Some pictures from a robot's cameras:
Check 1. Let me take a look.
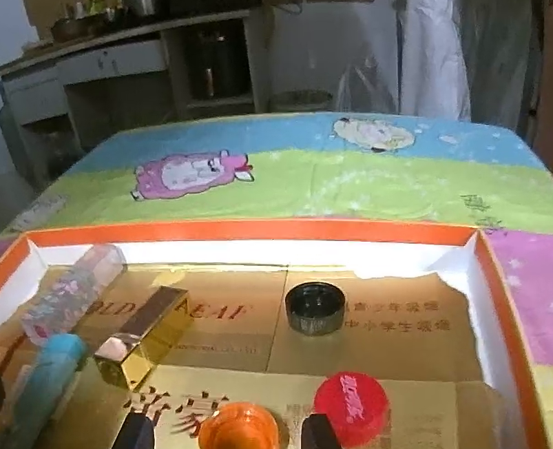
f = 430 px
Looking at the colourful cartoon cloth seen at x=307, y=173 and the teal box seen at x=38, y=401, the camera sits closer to the teal box.
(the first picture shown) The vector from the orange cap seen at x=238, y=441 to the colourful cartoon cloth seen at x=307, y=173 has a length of twenty-seven centimetres.
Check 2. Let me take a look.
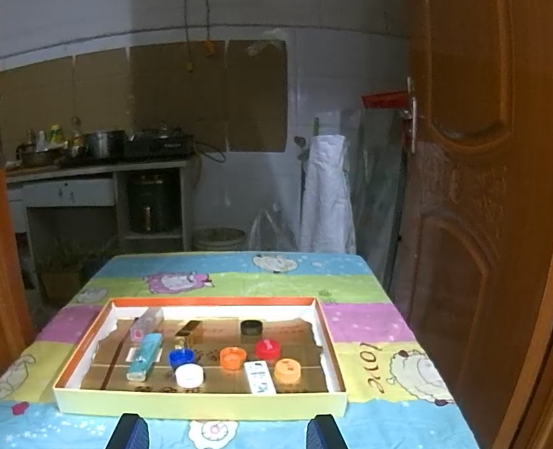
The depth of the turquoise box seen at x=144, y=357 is forty-six centimetres.
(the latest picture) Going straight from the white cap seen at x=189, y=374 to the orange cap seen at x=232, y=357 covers six centimetres.
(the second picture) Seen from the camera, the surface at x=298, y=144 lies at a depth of two hundred forty-eight centimetres.
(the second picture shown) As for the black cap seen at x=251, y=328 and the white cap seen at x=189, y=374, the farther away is the black cap.
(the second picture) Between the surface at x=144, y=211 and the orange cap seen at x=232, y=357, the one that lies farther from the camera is the surface at x=144, y=211.
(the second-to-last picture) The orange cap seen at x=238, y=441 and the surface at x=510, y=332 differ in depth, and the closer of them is the orange cap seen at x=238, y=441.
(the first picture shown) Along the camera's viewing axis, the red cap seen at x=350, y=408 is fifteen centimetres out.
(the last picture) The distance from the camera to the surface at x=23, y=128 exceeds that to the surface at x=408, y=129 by ninety-two centimetres.
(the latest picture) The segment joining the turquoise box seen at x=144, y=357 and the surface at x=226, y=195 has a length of two hundred five centimetres.
